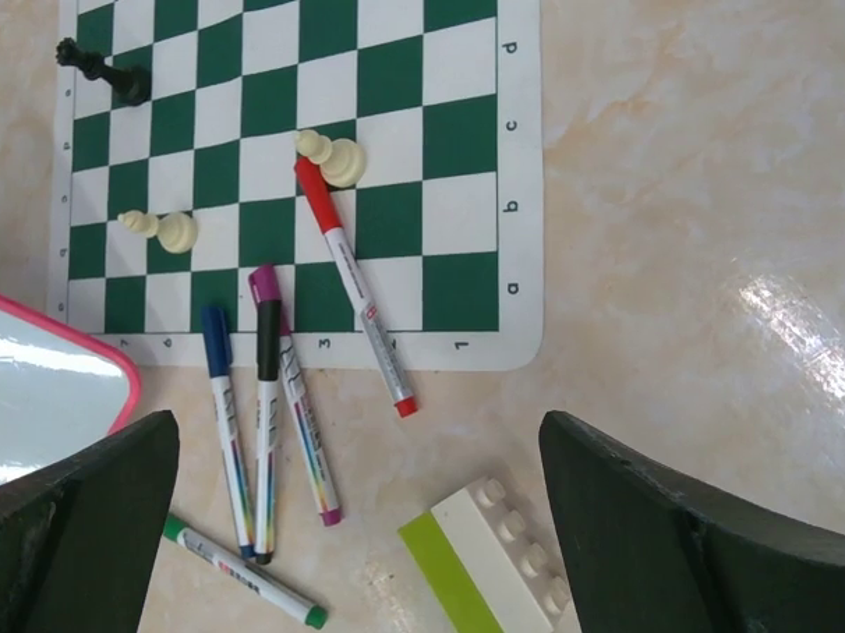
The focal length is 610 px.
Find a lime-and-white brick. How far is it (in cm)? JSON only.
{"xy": [504, 598], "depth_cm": 24.0}
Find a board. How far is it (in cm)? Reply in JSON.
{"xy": [406, 75], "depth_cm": 30.2}
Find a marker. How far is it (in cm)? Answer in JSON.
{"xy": [311, 180], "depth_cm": 31.0}
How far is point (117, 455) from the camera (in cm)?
10.9
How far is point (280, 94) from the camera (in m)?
0.34
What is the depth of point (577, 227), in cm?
26.4
